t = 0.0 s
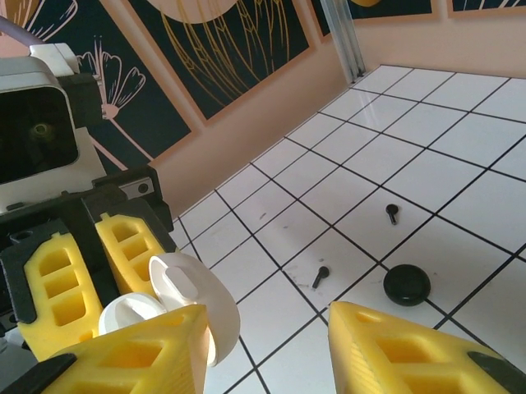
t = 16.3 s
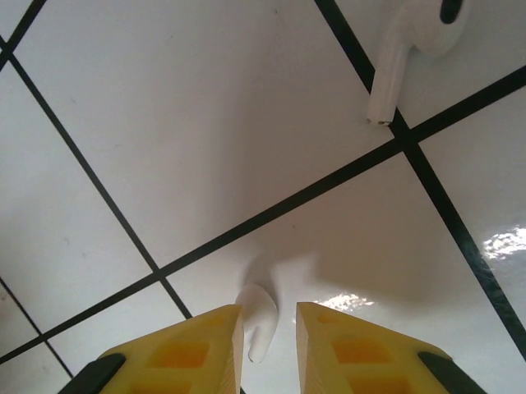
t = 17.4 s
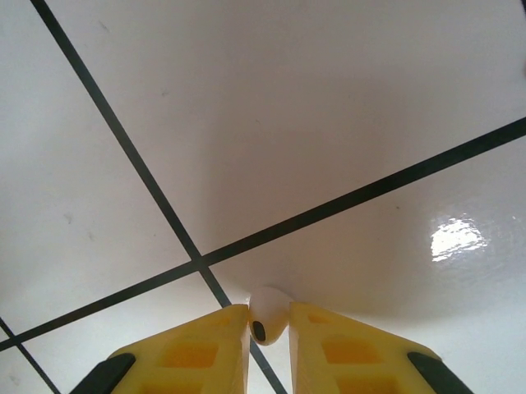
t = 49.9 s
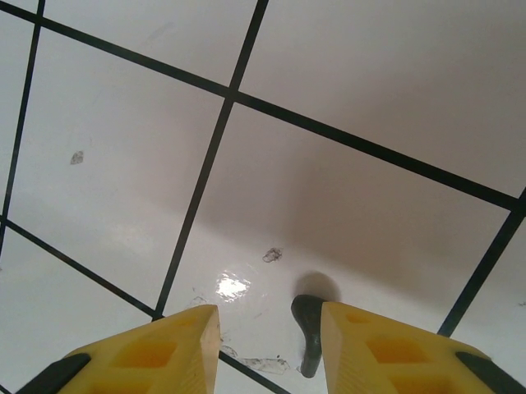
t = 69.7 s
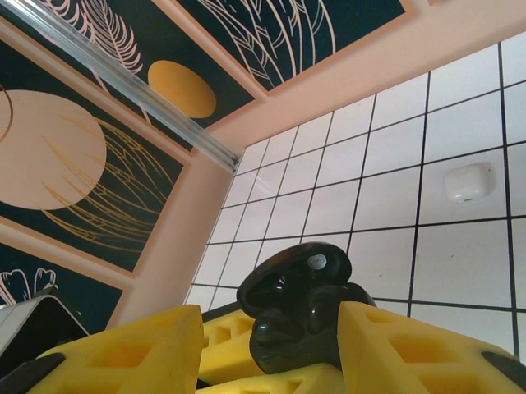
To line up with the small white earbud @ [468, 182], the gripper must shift right.
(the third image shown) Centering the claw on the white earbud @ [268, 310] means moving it 0.0 cm to the left and 0.1 cm up.
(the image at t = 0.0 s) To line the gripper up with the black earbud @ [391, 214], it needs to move 17.5 cm to the right.
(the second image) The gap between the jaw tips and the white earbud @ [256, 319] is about 1.8 cm.
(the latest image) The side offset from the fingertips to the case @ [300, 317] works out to 1.2 cm to the right.
